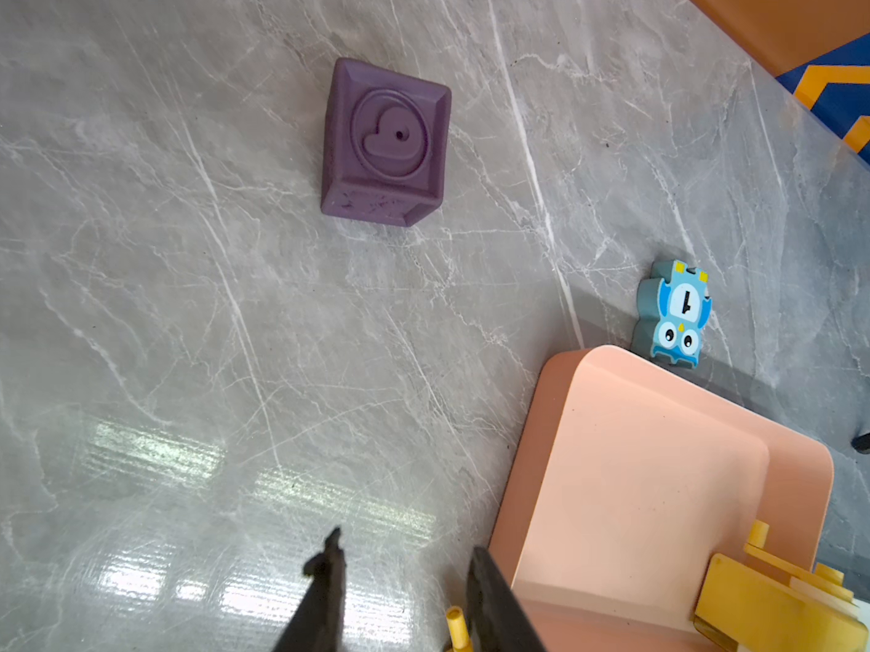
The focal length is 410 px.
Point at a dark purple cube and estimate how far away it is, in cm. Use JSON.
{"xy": [389, 110], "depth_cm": 19.5}
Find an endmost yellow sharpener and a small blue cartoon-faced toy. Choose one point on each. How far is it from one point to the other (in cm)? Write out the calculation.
Endmost yellow sharpener: at (790, 628), depth: about 28.7 cm
Small blue cartoon-faced toy: at (672, 294), depth: about 29.9 cm
Gap across the image: about 23.1 cm
Depth gap = 29.9 - 28.7 = 1.2 cm
Total distance = sqrt(gap across the image^2 + depth gap^2) = sqrt(23.1^2 + 1.2^2) = 23.1 cm
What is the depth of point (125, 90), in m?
0.206
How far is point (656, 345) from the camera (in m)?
0.297
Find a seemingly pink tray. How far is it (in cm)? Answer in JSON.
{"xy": [647, 474], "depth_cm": 32.0}
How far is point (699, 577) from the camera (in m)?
0.344
